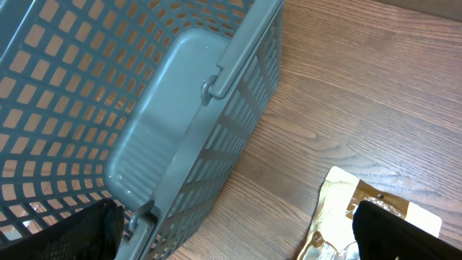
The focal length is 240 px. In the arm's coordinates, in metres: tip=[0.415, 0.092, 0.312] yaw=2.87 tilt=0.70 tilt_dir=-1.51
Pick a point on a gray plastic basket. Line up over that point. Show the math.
Gray plastic basket: at (138, 79)
Where the gripper would land: (279, 187)
Offset right in the image ≈ -0.250 m
Offset up in the image ≈ 0.193 m
Image right, in the arm's axes = (cos(yaw), sin(yaw)) = (cos(2.87), sin(2.87)) = (-0.963, 0.268)
Image up, in the arm's axes = (-sin(yaw), cos(yaw)) = (-0.268, -0.963)
Move = offset right * image right + offset up * image up = -0.250 * (-0.963, 0.268) + 0.193 * (-0.268, -0.963) = (0.189, -0.253) m
Target = tip + move = (0.415, 0.092) + (0.189, -0.253) = (0.604, -0.161) m
Distance to move = sqrt(0.189^2 + (-0.253)^2) = 0.316 m
Lined up already (within 0.02 m)? 0.316 >= 0.02, so no
